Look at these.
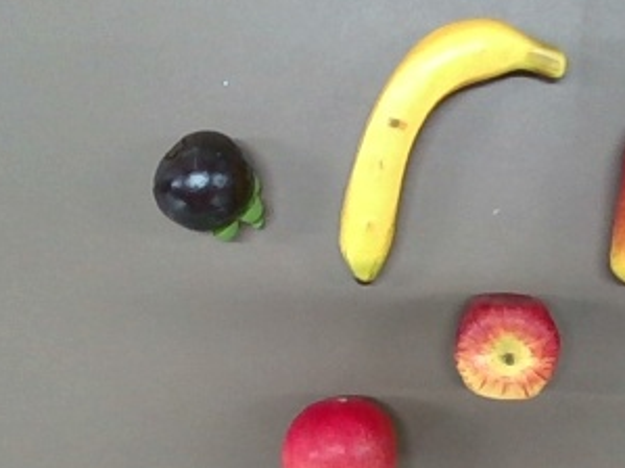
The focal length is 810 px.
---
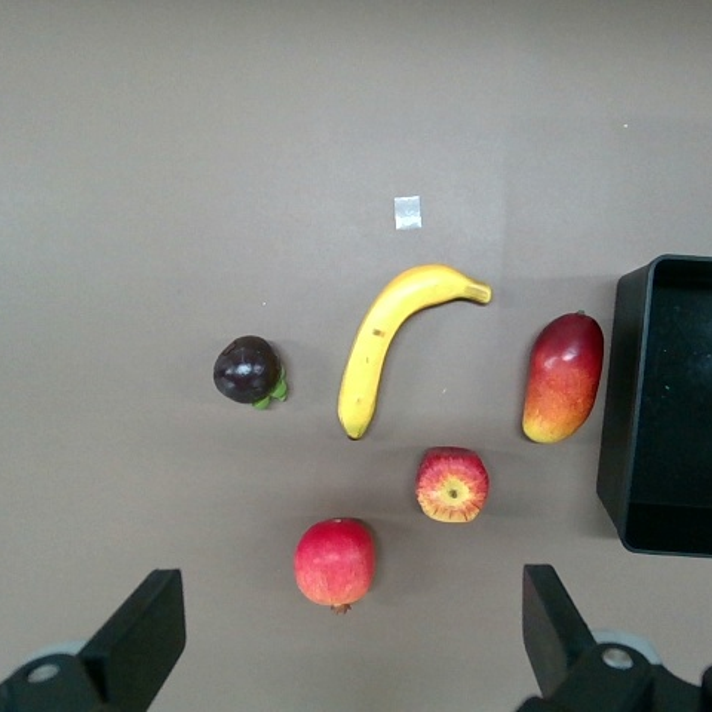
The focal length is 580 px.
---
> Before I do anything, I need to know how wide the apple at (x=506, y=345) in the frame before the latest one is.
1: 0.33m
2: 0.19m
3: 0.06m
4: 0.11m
3
